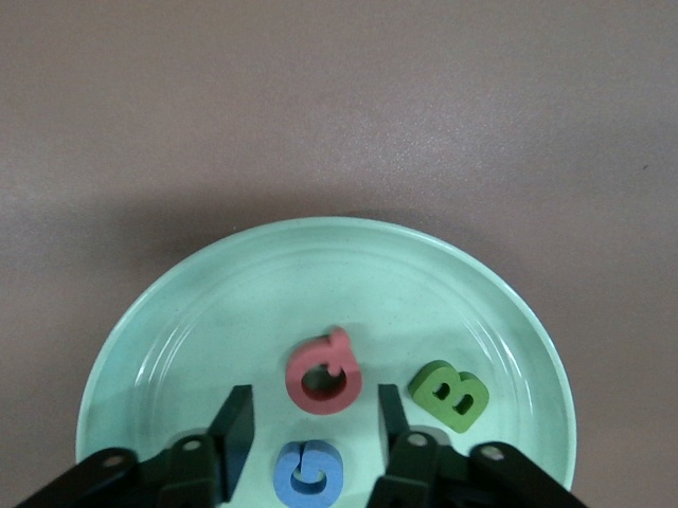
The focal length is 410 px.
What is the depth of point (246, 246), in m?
0.15
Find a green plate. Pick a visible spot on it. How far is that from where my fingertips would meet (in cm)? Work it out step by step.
Where the fingertips would meet: pixel (314, 404), depth ~ 16.4 cm
Green plate: pixel (219, 323), depth ~ 17.3 cm
Forward = object depth - fingertip depth = 17.3 - 16.4 = 0.9 cm
Right of the fingertips ~ -4.1 cm
Down from the fingertips ~ -3.1 cm
Distance = sqrt(forward**2 + right**2 + down**2) = sqrt(0.9**2 + (-4.1)**2 + (-3.1)**2) = 5.2 cm
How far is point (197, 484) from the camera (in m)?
0.09
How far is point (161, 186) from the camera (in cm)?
16.7
